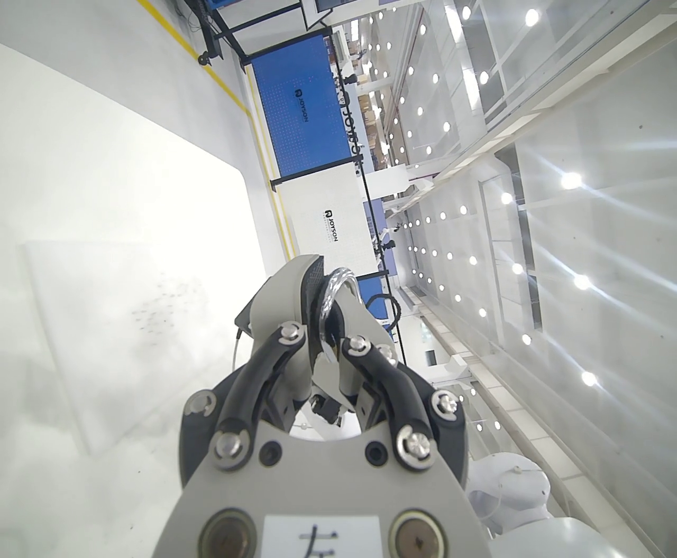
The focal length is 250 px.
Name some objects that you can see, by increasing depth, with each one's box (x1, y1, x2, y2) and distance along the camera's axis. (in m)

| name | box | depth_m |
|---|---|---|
| blue partition panel | [252, 35, 351, 176] | 2.928 |
| white partition panel | [278, 163, 378, 275] | 3.139 |
| ceiling light | [561, 172, 582, 190] | 3.336 |
| ceiling light | [574, 275, 591, 290] | 3.473 |
| ceiling light | [581, 371, 598, 387] | 3.540 |

